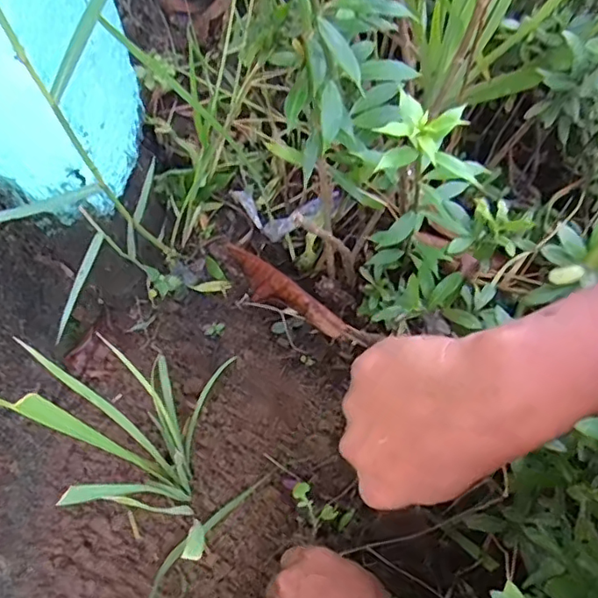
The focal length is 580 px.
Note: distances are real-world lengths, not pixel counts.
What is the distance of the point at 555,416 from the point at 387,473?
8.1cm

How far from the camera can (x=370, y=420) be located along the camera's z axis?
27.2 centimetres

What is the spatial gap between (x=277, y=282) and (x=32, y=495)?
28.8 centimetres

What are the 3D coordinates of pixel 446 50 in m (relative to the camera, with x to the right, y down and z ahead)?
(0.121, -0.204, 0.473)

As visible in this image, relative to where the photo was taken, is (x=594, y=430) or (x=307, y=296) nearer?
(x=594, y=430)

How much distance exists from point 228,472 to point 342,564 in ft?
0.547

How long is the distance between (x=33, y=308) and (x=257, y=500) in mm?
257

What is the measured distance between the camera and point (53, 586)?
1.599 feet

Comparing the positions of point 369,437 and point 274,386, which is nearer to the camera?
point 369,437

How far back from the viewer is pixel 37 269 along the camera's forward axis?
0.503 meters

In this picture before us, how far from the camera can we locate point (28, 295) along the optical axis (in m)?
0.492

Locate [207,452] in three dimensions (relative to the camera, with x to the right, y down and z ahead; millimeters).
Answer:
(-83, 139, 523)

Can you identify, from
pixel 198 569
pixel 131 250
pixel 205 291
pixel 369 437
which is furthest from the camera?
pixel 205 291

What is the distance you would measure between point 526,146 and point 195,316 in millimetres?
418

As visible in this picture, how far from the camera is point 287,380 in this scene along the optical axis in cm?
57.4

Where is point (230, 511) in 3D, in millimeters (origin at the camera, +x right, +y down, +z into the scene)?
(-58, 180, 489)

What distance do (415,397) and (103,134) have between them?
33.5 cm

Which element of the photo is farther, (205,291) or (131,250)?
(205,291)

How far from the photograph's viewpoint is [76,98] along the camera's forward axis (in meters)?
0.405

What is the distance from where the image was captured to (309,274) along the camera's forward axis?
2.015 feet

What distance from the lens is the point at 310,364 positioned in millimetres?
572

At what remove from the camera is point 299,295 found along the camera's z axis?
55.1cm

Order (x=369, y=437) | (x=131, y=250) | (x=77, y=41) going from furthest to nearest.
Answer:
1. (x=131, y=250)
2. (x=77, y=41)
3. (x=369, y=437)
